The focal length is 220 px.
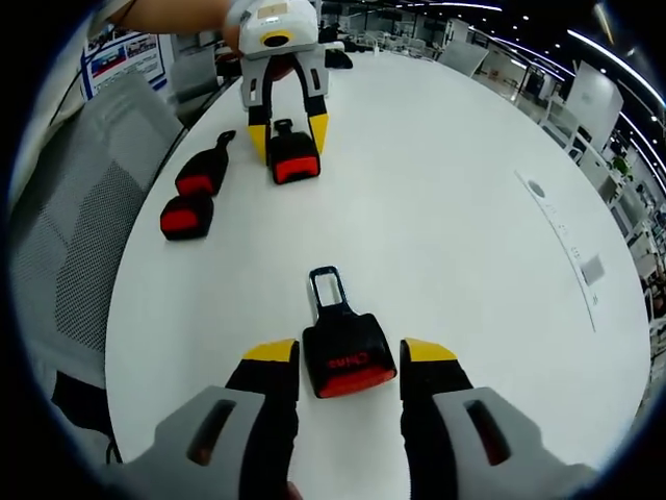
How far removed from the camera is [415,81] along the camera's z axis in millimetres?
531

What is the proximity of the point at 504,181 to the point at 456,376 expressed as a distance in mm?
350

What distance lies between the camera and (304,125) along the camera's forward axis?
309 millimetres

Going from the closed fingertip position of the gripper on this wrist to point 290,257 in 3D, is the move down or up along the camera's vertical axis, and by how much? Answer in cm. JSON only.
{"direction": "up", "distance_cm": 5.3}

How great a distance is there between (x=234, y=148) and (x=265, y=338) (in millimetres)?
266

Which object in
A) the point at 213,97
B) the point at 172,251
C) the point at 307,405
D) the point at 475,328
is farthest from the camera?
the point at 213,97

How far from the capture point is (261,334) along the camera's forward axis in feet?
0.47

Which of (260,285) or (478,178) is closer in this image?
(260,285)

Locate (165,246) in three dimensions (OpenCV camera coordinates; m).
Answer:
(-0.181, -0.001, 0.176)

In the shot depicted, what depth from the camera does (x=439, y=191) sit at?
0.24 meters

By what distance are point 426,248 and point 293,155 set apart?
159 millimetres

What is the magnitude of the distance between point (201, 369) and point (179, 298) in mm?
65

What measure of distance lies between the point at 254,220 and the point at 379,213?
12.2cm

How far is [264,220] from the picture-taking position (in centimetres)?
20.1

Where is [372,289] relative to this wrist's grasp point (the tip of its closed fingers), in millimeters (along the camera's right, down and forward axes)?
(21, -29, 44)

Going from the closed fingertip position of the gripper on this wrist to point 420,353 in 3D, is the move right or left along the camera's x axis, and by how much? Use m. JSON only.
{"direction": "right", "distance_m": 0.033}

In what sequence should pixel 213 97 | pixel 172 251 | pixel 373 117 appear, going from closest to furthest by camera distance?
pixel 172 251 < pixel 373 117 < pixel 213 97

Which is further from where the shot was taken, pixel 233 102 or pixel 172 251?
pixel 233 102

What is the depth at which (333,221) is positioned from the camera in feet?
0.67

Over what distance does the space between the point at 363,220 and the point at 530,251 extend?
0.732 feet

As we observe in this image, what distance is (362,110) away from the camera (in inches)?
13.93

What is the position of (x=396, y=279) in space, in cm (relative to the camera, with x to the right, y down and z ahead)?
(4.6, 2.6, 17.5)

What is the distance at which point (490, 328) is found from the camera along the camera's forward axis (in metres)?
0.15

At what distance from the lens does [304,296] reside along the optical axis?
162 millimetres

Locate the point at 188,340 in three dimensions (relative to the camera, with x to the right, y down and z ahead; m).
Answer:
(-0.119, 0.073, 0.132)

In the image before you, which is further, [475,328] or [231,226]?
[231,226]

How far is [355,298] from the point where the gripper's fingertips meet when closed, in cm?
4.5
